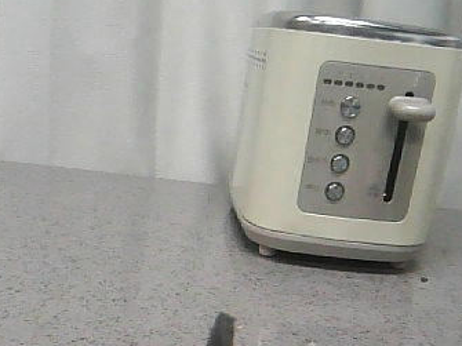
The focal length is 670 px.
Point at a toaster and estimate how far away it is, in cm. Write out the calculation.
Location: (349, 105)
Endpoints: (330, 255), (362, 21)
Apparent size = sqrt((362 - 330)**2 + (255 - 21)**2) = 236 px
Actual size ~ 16.6 cm
Distance = focal length * actual size / apparent size = 670 * 16.6 / 236 = 47.1 cm
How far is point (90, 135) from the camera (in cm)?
75.6
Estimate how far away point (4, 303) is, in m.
0.40
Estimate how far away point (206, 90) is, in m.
0.74
